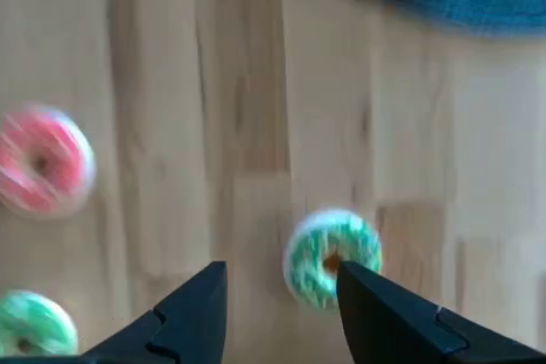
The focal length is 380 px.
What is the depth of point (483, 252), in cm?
20.8
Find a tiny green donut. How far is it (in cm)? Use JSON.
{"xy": [21, 327], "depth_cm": 18.3}
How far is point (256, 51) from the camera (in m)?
0.194
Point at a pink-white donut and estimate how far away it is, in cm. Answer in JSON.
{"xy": [37, 153], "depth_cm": 17.7}
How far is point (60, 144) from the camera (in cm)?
17.8
